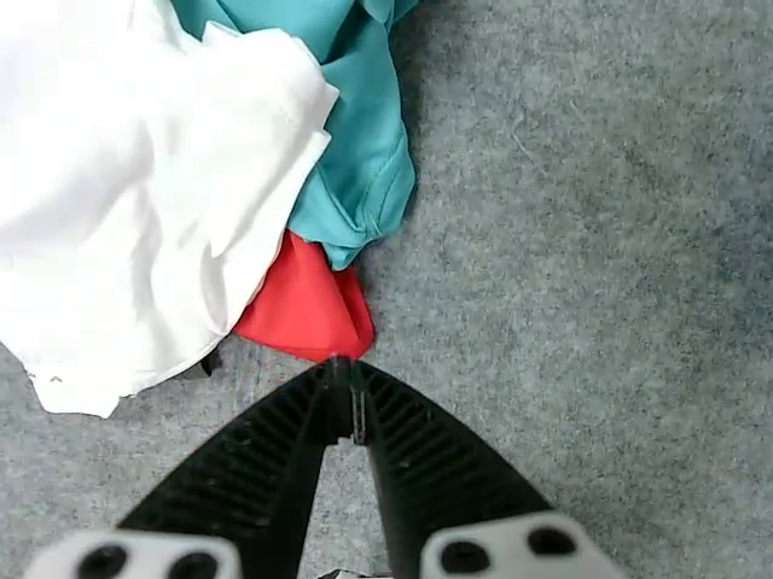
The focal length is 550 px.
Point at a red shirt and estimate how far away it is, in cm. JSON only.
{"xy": [308, 306], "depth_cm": 25.1}
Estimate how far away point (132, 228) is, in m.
0.23
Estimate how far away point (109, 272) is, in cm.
23.0
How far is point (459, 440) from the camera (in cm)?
9.9
